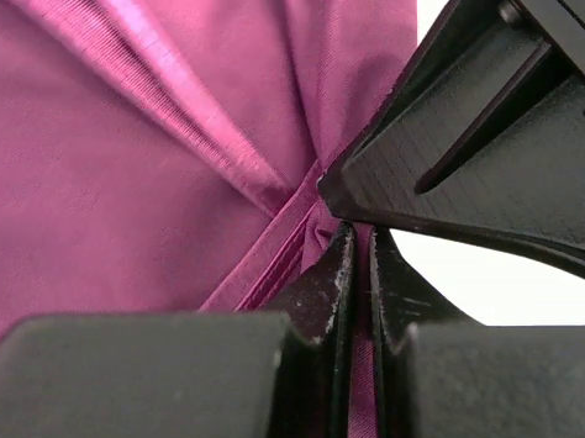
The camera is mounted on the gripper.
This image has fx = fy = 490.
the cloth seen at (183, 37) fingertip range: 7.6 centimetres.
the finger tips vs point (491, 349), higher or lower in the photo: Higher.
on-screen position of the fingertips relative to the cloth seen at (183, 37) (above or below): Below.
